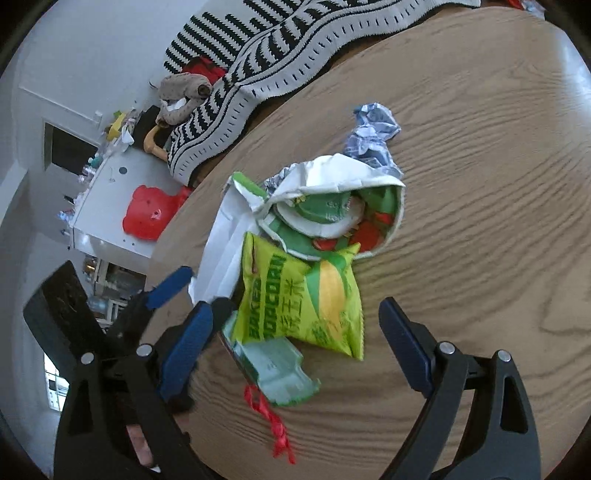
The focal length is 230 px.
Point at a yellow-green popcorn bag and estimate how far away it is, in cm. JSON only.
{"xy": [294, 299], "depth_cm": 12.8}
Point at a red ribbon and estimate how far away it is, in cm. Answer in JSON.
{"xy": [259, 405], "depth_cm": 15.9}
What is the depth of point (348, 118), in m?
0.218
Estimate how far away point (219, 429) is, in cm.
19.1
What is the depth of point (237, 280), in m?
0.156
